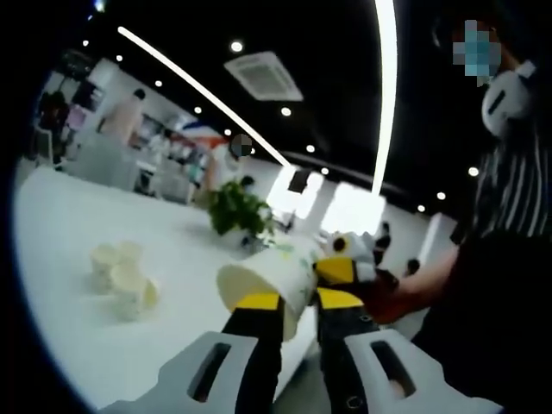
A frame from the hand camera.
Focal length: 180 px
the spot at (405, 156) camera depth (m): 3.0
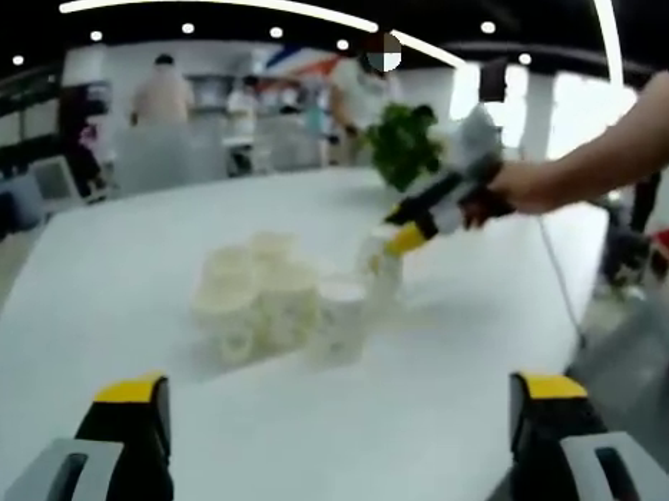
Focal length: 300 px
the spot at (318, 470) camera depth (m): 0.2
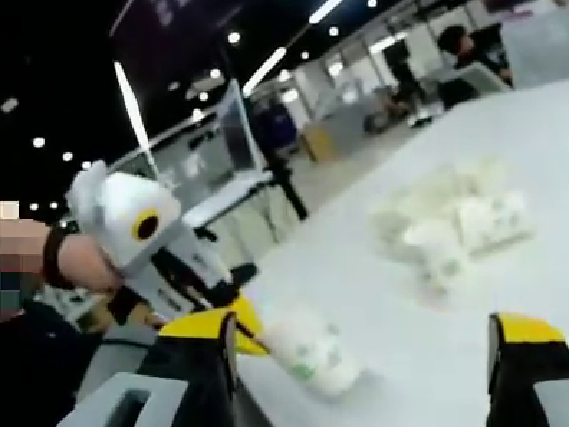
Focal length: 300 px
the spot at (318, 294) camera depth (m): 0.4
